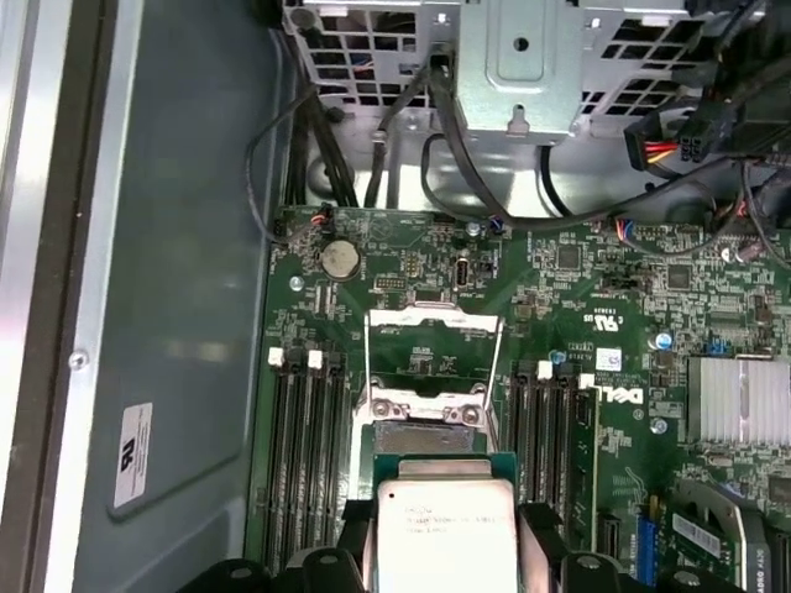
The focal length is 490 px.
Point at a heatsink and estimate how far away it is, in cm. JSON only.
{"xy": [739, 395], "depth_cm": 23.7}
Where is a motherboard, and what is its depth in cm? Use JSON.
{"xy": [397, 370], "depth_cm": 26.1}
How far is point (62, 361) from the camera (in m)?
0.117
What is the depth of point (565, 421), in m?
0.249
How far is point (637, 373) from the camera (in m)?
0.254
